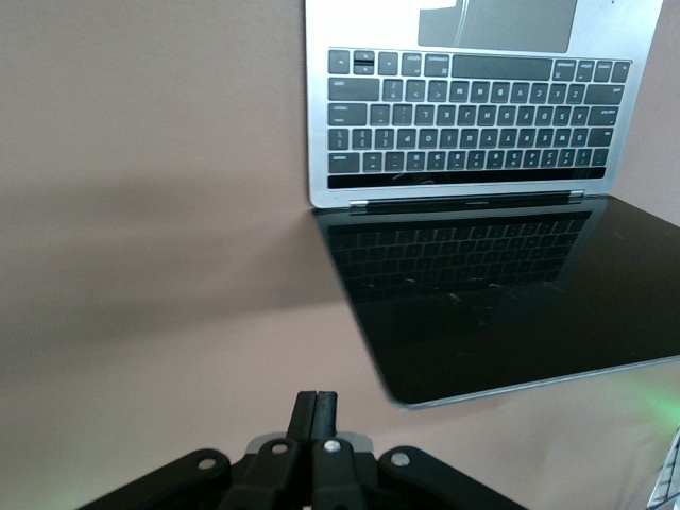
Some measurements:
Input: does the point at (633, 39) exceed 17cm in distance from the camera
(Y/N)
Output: Y
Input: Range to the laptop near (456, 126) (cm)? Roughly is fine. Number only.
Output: 34
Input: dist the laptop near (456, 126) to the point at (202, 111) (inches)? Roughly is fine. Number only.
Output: 8
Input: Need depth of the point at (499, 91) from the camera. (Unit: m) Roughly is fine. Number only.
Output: 0.34
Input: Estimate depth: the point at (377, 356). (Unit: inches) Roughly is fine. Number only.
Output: 8
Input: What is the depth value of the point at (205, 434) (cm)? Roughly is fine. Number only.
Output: 40
